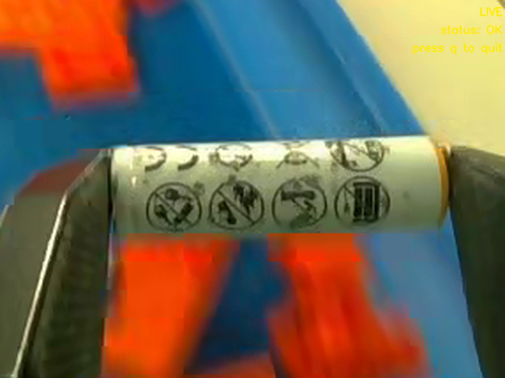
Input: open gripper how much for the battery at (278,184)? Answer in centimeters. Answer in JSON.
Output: {"answer_cm": 1.3}
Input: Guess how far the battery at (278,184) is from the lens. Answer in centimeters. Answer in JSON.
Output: {"answer_cm": 9.8}
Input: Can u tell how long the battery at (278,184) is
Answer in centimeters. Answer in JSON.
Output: {"answer_cm": 4.6}
